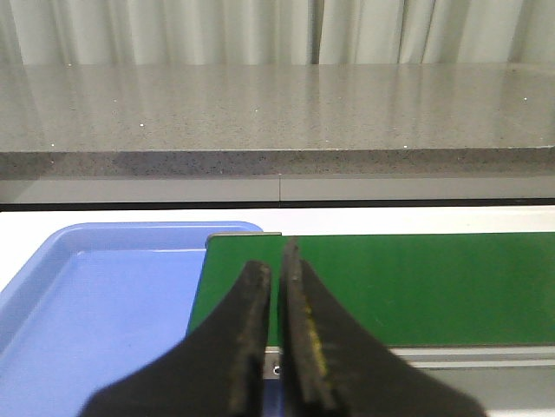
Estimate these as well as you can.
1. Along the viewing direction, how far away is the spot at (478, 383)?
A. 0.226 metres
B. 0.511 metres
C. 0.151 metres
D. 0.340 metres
D. 0.340 metres
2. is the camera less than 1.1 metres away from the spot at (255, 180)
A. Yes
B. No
A. Yes
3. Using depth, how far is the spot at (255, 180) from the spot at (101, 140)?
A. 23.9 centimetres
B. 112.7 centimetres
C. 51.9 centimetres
A. 23.9 centimetres
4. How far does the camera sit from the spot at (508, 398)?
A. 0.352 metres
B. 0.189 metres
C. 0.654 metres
A. 0.352 metres
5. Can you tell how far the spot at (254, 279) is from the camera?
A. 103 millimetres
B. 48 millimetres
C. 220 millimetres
A. 103 millimetres
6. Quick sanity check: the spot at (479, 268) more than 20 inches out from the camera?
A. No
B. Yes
A. No
